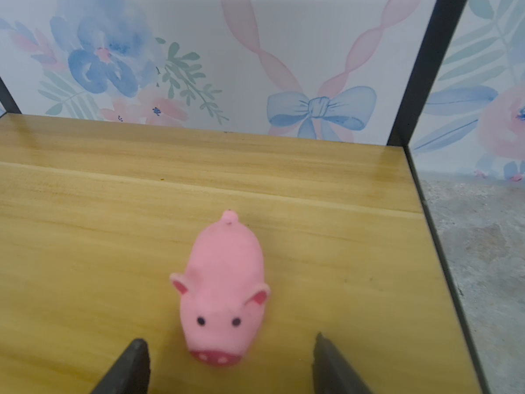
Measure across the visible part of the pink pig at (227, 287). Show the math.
Actual size ≈ 2.9 cm
Edges: (180, 299), (264, 278)
Size in pixels = sqrt((264 - 180)^2 + (299 - 278)^2) = 87 px
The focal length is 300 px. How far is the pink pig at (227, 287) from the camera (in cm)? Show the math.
Depth = focal length * actual size / size in pixels = 300 * 2.9 / 87 = 10.0 cm
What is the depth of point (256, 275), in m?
0.10
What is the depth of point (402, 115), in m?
0.17
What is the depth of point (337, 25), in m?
0.34
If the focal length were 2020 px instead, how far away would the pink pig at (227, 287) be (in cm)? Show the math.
Depth = focal length * actual size / size in pixels = 2020 * 2.9 / 87 = 67.3 cm
